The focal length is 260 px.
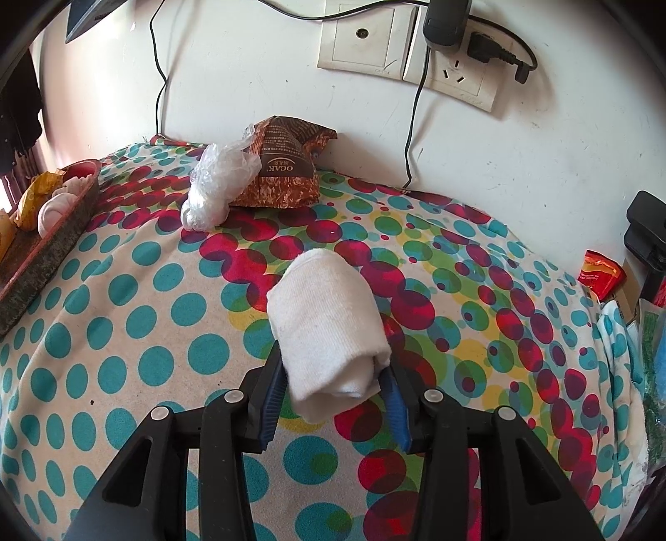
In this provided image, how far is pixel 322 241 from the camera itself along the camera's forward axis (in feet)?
0.622

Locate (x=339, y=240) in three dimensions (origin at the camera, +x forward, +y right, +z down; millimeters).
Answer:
(192, 5, -32)

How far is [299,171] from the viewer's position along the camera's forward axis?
185 millimetres

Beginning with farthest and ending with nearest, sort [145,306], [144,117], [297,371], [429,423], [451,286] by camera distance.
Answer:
1. [144,117]
2. [451,286]
3. [145,306]
4. [297,371]
5. [429,423]

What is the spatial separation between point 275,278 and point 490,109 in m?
0.230

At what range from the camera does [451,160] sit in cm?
21.2

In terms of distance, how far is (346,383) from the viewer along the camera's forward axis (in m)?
0.085

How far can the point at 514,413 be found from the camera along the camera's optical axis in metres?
0.061

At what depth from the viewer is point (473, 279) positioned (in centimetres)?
18.3

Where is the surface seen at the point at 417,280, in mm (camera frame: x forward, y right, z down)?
(175, 60, -2)

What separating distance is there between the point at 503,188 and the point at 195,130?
0.402 metres

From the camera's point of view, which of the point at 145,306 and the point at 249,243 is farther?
the point at 249,243

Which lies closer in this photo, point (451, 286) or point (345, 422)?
point (345, 422)

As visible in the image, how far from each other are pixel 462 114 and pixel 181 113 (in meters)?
0.371

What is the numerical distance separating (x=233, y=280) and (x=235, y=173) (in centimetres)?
7.2

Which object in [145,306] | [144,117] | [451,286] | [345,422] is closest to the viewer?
[345,422]

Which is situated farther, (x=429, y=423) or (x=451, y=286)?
(x=451, y=286)

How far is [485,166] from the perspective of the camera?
0.657 ft

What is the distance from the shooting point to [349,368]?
0.084 metres

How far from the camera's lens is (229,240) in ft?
0.591

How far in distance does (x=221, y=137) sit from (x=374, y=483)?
38.9 centimetres

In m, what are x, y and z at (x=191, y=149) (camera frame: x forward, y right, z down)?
(0.292, -0.203, -0.193)
